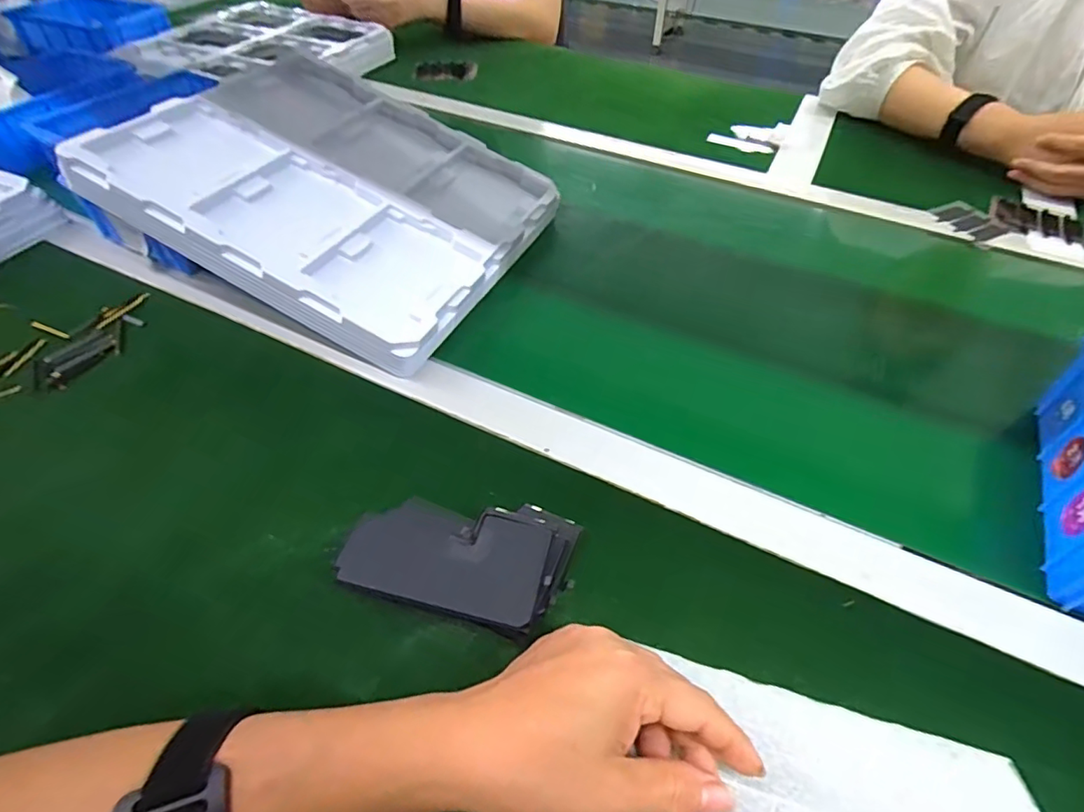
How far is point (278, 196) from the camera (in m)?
0.487
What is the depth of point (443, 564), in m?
0.308
